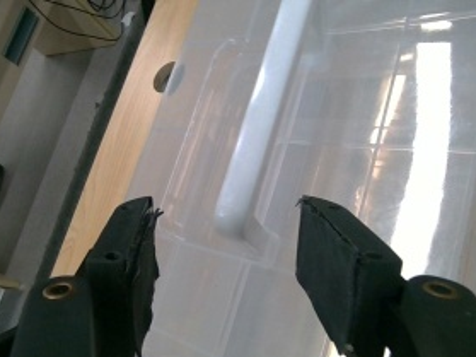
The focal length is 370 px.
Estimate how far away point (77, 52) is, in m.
1.840
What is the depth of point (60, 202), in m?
1.535
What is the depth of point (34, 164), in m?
1.721
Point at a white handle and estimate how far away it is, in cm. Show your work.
Position in the image: (263, 111)
Edges: (246, 111), (277, 120)
Apparent size = √((277 - 246)² + (120 - 111)²) = 32 px
True size ≈ 1.3 cm
Distance = focal length × true size / apparent size = 370 × 1.3 / 32 = 15.0 cm
